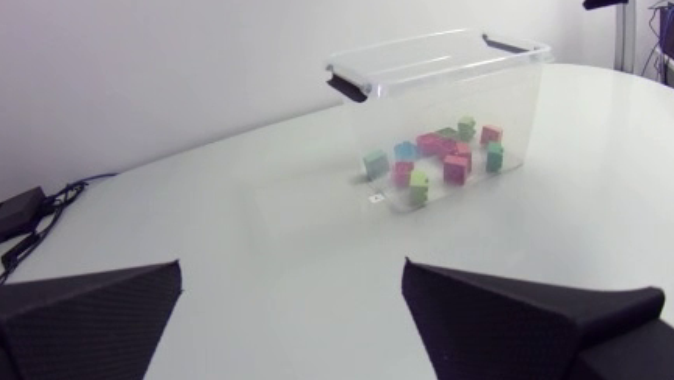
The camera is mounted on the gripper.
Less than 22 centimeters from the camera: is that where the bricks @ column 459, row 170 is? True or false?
False
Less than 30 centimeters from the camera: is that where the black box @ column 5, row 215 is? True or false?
False
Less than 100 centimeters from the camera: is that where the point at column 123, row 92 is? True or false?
True
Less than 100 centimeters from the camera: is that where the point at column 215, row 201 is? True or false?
True
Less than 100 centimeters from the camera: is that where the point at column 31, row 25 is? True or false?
True
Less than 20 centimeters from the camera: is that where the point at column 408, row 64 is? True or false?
False
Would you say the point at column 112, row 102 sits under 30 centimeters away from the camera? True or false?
False
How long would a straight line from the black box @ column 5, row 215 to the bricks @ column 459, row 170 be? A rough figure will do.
Roughly 88 centimeters
